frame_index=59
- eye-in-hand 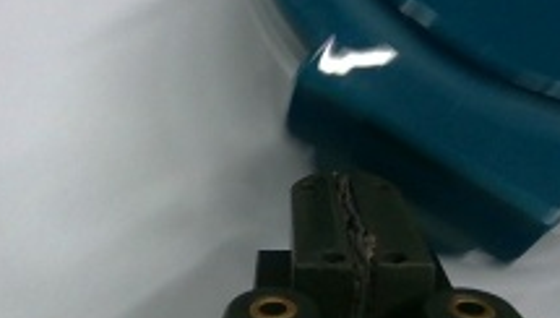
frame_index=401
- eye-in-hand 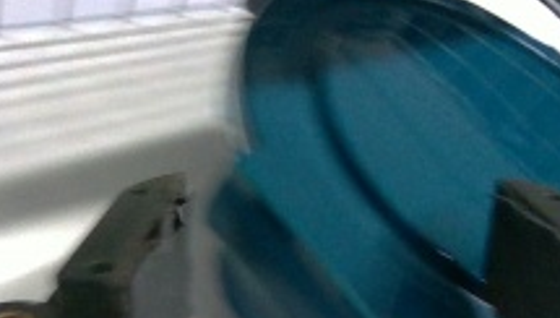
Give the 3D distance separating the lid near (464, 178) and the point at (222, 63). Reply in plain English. About 13.1 cm apart.
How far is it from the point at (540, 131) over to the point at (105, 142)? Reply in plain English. That's roughly 13.9 cm.
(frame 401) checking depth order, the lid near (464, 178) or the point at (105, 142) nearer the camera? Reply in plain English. The lid near (464, 178) is nearer the lens.
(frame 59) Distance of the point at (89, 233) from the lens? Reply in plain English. The point at (89, 233) sits about 15.4 cm away.
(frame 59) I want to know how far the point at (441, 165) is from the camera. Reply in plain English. About 10.1 cm from the camera.
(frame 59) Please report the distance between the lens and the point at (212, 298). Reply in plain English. The depth is 14.7 cm.
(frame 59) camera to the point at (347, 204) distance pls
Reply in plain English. Around 9.0 cm.
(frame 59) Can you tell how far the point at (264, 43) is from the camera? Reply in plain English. The point at (264, 43) sits about 19.6 cm away.
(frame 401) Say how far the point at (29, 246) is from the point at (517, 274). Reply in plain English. Around 12.6 cm, point to point.
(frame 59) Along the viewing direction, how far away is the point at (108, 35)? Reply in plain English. 19.2 cm from the camera.
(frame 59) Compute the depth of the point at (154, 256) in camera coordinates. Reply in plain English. Roughly 15.2 cm.
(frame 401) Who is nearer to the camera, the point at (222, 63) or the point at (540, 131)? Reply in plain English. The point at (540, 131) is closer to the camera.
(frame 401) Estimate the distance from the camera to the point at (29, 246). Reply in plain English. About 15.5 cm from the camera.
